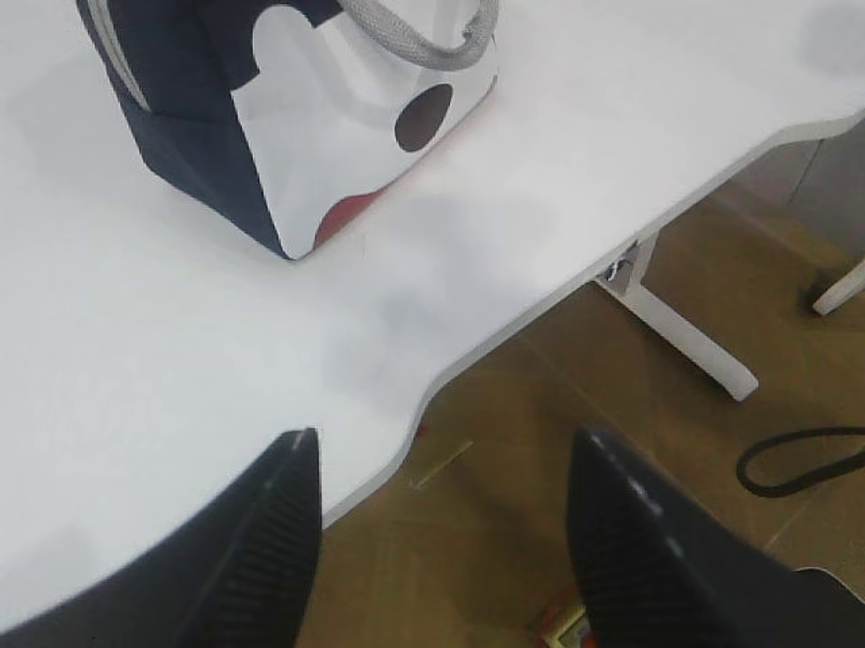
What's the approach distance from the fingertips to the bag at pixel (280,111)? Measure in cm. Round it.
26 cm
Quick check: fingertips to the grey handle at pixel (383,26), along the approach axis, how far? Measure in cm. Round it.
26 cm
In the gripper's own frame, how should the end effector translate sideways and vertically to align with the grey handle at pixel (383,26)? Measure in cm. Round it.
3 cm to the left; 8 cm up
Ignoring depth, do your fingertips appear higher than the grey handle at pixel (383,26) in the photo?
no
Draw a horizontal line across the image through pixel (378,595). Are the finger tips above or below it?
above
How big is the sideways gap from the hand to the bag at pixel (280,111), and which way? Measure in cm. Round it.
8 cm to the left
